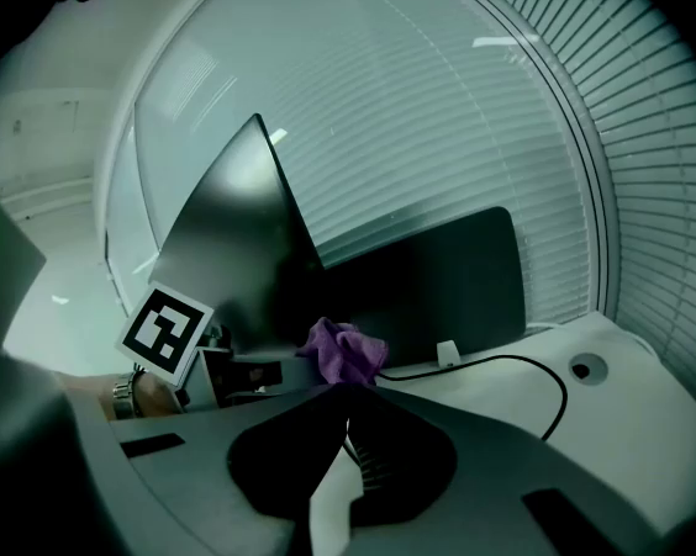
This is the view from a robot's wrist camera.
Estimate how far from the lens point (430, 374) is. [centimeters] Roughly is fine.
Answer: about 30 cm
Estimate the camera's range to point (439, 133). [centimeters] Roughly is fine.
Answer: about 25 cm
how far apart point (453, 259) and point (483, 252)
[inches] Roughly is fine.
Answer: about 2 in
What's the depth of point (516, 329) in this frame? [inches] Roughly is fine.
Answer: about 10 in
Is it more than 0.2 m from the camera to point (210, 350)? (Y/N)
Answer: N
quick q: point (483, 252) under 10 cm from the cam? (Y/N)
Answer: N
